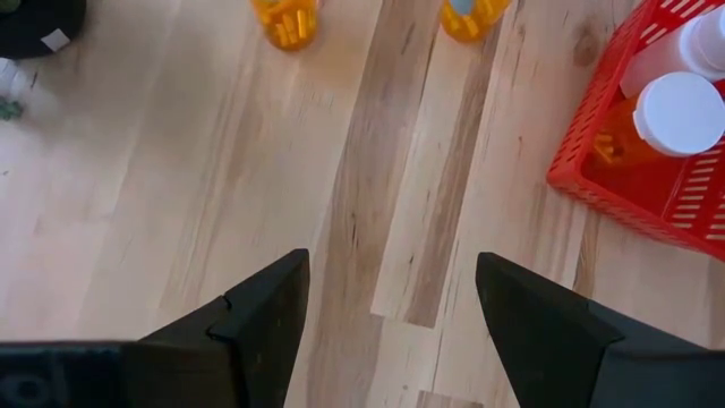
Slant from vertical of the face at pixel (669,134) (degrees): 86°
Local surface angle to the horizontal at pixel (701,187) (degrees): 78°
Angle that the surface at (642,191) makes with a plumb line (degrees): 86°
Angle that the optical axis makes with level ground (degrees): 83°
